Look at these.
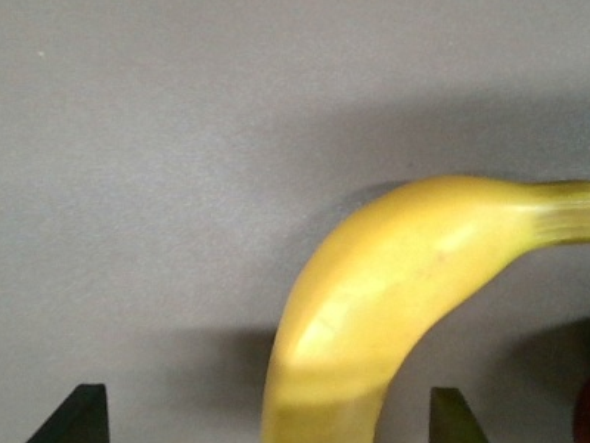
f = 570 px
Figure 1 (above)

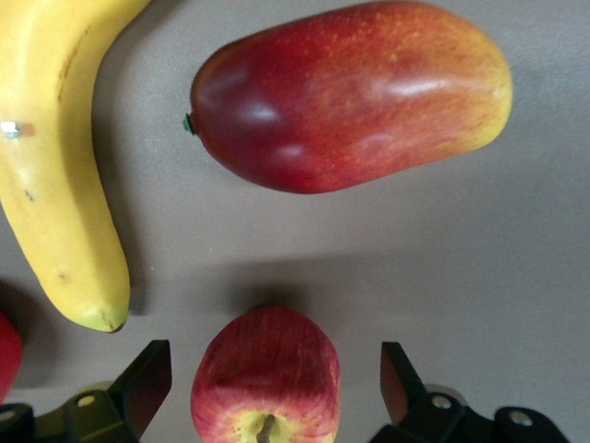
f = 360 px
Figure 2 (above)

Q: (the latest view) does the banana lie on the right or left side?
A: Left.
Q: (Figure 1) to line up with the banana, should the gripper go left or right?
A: Right.
